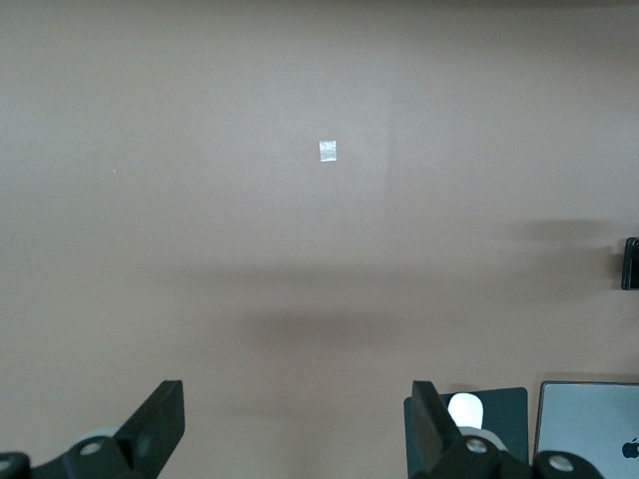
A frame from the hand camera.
(1) Looking at this photo, what's the depth of the spot at pixel [74, 438]?
Solution: 64.3 centimetres.
(2) How far away from the viewer does the spot at pixel [617, 311] sit?
Solution: 62.3 centimetres.
(3) Judging from the image, how far is the spot at pixel [572, 269] from the spot at pixel [466, 289]?
Solution: 17.2 centimetres.
(4) Work out how far the spot at pixel [466, 289] is from the camera's viewpoint.
Solution: 61.7 centimetres.
(5) How far into the scene is the spot at pixel [232, 138], counting from the camera?
Solution: 58.1 centimetres.
(6) Between the spot at pixel [36, 390] and the spot at pixel [74, 438], what's the distance?
Solution: 10.2 centimetres.
